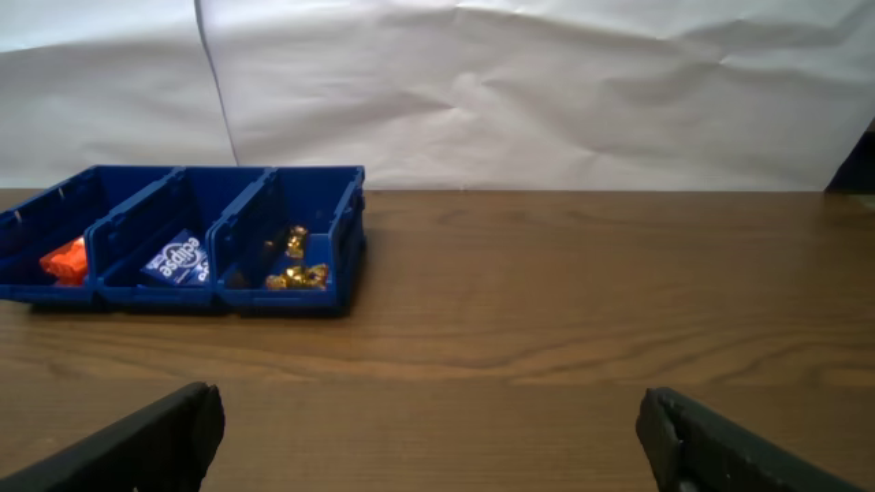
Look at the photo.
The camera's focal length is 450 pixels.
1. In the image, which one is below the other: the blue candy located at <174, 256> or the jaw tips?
In the image, the jaw tips are below the blue candy located at <174, 256>.
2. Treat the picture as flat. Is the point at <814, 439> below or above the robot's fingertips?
In the picture, the point at <814, 439> is below the robot's fingertips.
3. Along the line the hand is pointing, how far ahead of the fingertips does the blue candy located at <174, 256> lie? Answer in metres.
Close to 0.284 m.
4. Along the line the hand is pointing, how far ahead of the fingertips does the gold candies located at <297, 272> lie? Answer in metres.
Close to 0.281 m.
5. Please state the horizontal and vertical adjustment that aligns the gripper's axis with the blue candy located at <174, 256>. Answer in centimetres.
The in-plane displacement from the gripper axis to the blue candy located at <174, 256> amounts to 24.8 cm left and 12.7 cm down.
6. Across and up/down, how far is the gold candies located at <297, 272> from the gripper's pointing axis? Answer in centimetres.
In the gripper's own frame, pointing the fingers straight at the gold candies located at <297, 272> calls for a shift of 13.3 cm left and 14.2 cm down.
